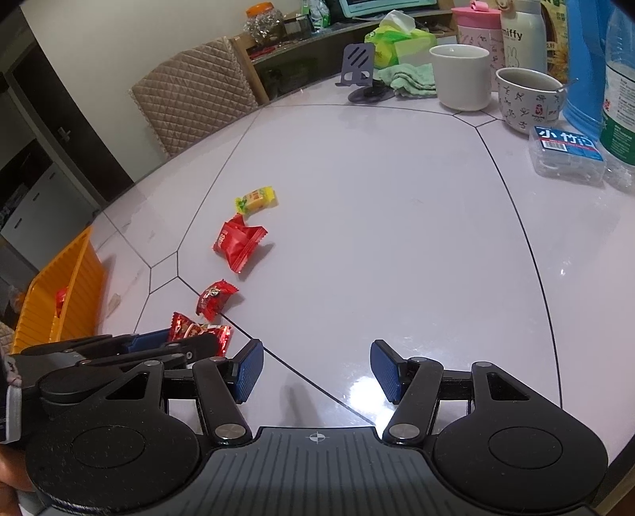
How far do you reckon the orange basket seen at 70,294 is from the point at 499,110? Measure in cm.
approximately 60.6cm
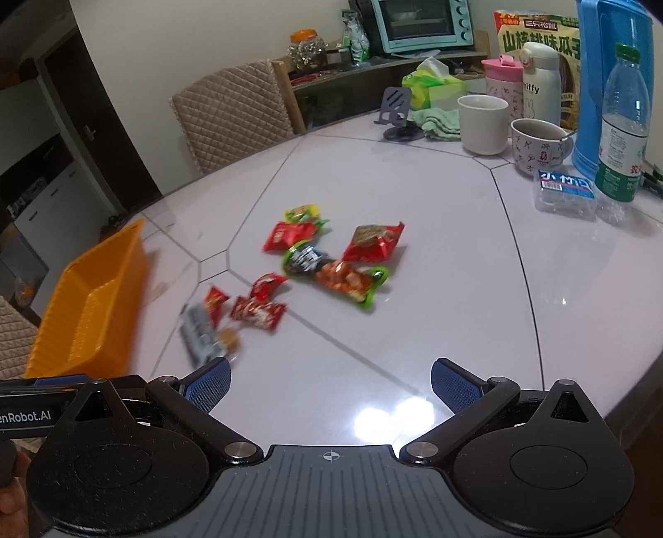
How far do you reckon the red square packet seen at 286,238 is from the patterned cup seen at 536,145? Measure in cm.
approximately 35.1cm
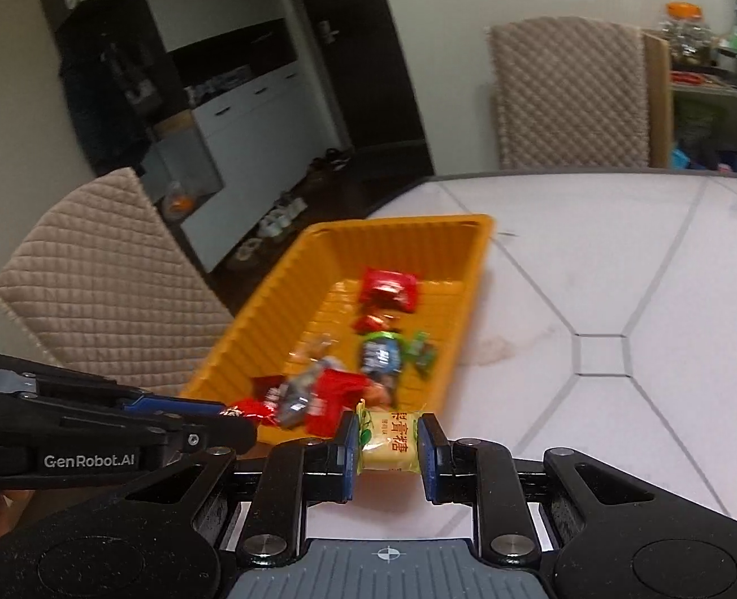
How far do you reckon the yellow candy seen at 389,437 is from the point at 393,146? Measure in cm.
approximately 325.5cm
